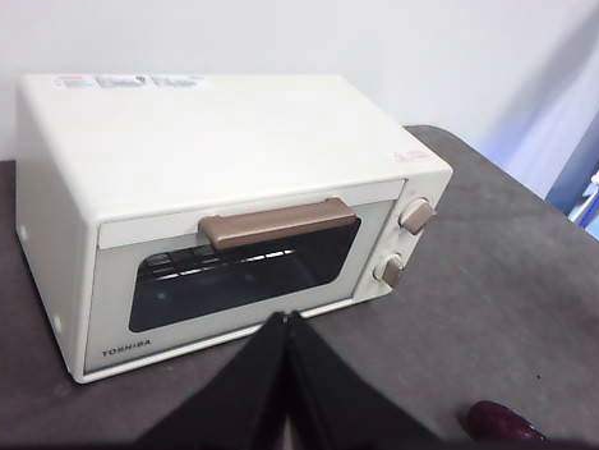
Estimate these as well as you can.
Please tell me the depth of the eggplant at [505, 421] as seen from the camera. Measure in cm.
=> 56.0
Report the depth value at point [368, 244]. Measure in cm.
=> 59.3
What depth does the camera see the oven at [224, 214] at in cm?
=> 43.7
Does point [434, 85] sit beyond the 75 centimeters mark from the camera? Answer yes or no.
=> Yes.
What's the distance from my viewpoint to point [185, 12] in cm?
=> 74.0
